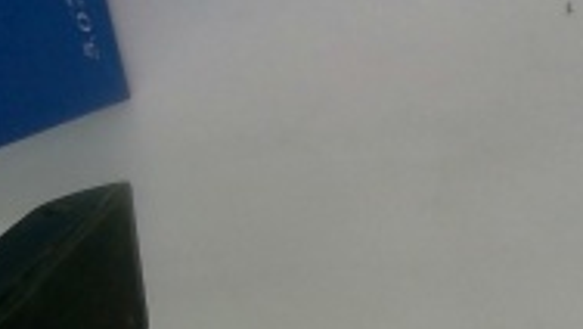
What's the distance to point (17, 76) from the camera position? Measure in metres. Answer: approx. 0.207m
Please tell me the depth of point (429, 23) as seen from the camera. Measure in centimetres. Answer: approx. 27.0cm
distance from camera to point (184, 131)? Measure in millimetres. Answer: approx. 292mm
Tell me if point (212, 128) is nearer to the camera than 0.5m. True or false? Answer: true
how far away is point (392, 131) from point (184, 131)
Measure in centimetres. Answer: approx. 8.8cm
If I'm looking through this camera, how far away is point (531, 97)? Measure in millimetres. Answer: approx. 271mm
